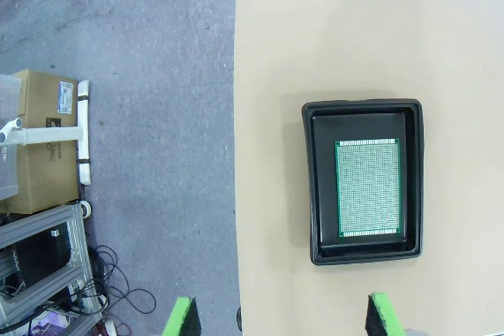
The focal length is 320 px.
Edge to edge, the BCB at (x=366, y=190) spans 81 millimeters.
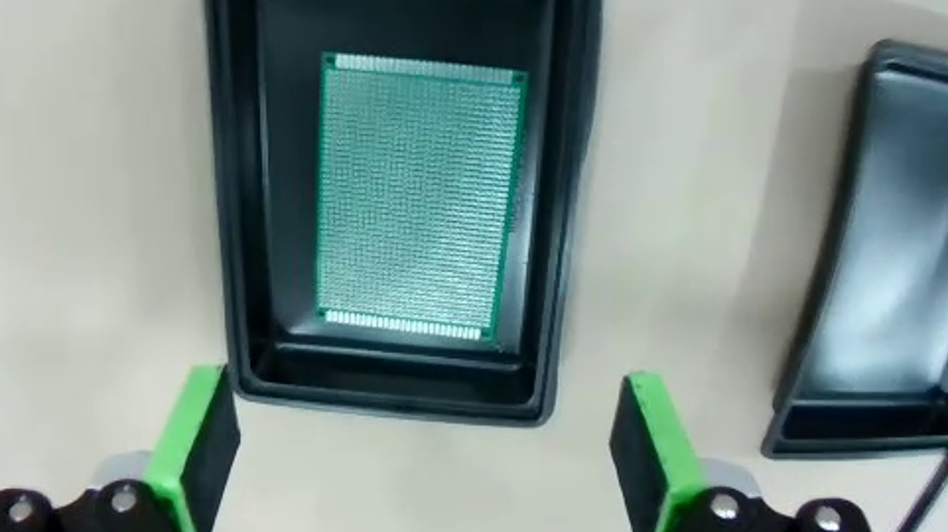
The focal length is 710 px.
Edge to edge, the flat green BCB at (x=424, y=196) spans 80 millimeters.
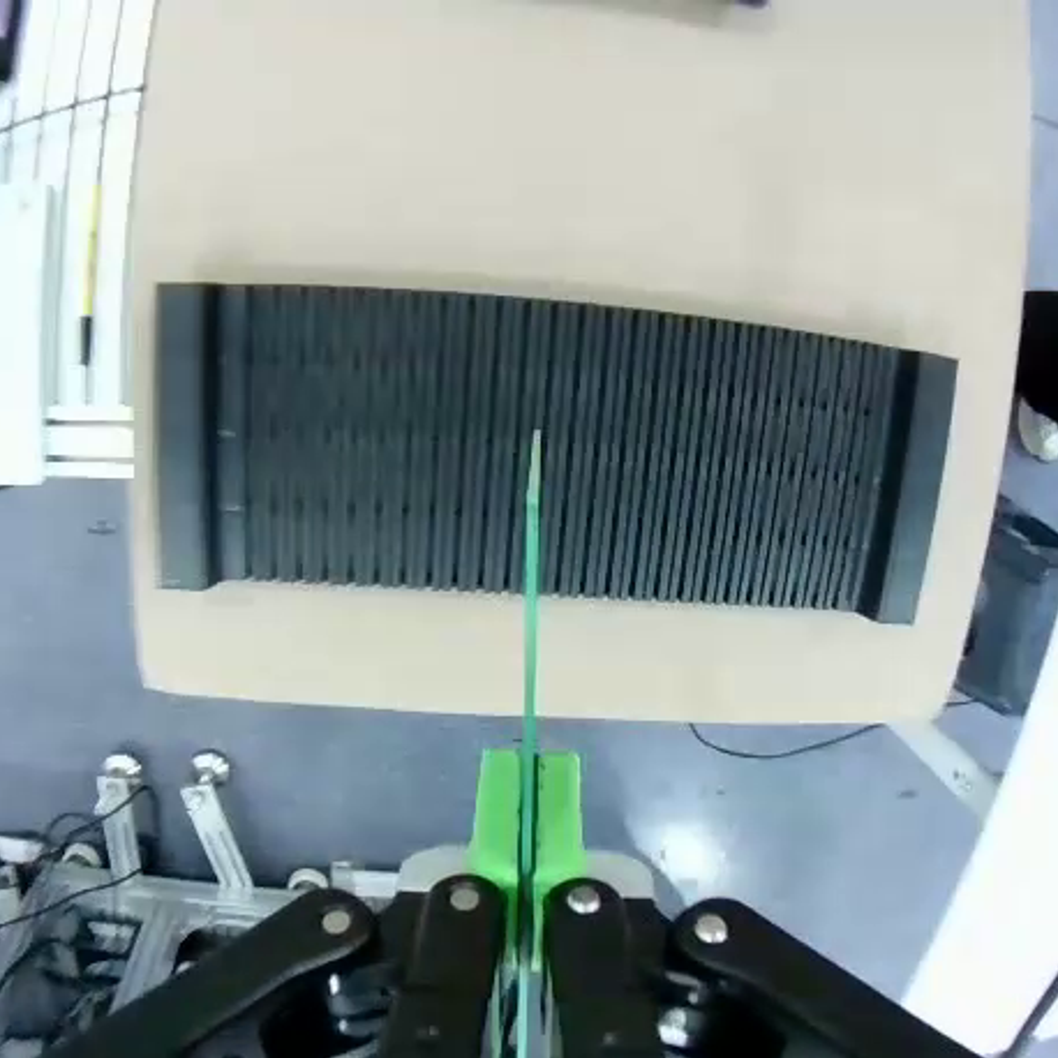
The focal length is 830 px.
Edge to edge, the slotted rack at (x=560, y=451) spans 176 millimeters.
